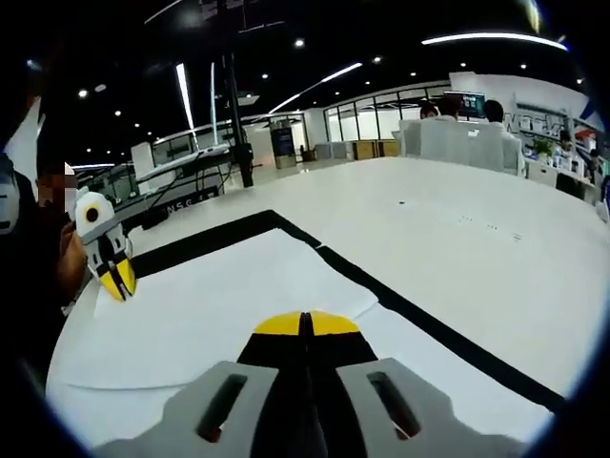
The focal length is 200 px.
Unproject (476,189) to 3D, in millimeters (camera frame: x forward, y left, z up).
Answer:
(329, -388, 84)

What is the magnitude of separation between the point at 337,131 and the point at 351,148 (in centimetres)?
66.7

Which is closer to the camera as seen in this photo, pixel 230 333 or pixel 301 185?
pixel 230 333

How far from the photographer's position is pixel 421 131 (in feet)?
2.67

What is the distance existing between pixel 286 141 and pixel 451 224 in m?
5.66

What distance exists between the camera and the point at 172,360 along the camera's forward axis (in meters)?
0.09

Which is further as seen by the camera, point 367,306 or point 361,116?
point 361,116

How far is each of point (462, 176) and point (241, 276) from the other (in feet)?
2.08

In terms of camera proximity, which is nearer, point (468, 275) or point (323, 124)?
point (468, 275)

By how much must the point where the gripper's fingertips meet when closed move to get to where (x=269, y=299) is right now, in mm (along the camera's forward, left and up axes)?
(26, 41, -4)

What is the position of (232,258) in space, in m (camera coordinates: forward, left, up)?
(0.228, 0.089, -0.038)

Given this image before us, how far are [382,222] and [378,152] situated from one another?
5.82 meters

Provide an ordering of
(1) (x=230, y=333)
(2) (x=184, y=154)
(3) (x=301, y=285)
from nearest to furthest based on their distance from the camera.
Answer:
(1) (x=230, y=333) → (3) (x=301, y=285) → (2) (x=184, y=154)

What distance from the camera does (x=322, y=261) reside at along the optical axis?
0.19m

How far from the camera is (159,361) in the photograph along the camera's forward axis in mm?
91

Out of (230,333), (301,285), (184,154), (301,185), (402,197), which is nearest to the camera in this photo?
(230,333)

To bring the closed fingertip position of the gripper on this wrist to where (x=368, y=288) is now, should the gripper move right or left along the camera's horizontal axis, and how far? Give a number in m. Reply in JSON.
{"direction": "right", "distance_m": 0.038}

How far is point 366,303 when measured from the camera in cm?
13.3

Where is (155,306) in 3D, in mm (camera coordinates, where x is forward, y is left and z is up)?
(150, 153, -82)

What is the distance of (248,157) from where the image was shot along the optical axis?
0.66 metres

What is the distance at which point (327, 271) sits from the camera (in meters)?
0.18

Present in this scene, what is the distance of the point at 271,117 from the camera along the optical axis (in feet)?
17.07

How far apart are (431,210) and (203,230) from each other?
1.291 ft

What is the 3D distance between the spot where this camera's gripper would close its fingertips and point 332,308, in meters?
0.01

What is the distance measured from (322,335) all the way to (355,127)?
248.47 inches

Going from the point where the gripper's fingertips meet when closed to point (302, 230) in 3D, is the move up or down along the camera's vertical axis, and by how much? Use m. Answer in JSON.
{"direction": "up", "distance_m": 0.050}

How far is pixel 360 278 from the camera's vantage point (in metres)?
0.16
